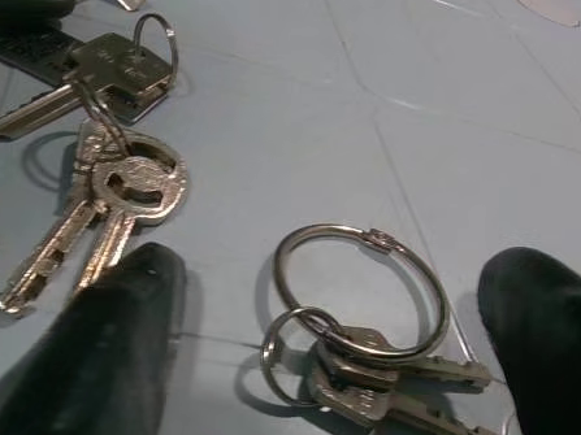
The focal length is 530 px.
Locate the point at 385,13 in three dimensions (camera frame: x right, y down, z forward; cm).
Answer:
(4.3, -9.2, 24.4)

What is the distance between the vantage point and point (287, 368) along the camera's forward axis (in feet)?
0.355

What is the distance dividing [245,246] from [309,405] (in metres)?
0.041

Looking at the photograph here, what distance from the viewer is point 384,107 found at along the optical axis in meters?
0.187

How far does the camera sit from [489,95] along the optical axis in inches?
8.59

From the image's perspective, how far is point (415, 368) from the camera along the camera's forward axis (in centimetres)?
11.0

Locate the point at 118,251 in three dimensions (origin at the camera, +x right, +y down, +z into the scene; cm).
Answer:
(-3.6, 0.7, 11.0)

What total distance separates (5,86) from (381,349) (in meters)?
0.116

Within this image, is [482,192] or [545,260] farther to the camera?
[482,192]

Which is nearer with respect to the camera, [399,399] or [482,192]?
[399,399]

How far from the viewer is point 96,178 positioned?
0.120 m

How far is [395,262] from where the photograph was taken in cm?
13.7

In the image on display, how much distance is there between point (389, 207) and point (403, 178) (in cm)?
1.6

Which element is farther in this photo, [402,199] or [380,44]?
[380,44]

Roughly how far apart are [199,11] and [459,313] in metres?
0.138

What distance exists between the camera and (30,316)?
100mm

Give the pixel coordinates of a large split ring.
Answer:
(359, 288)

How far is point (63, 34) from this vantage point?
158mm
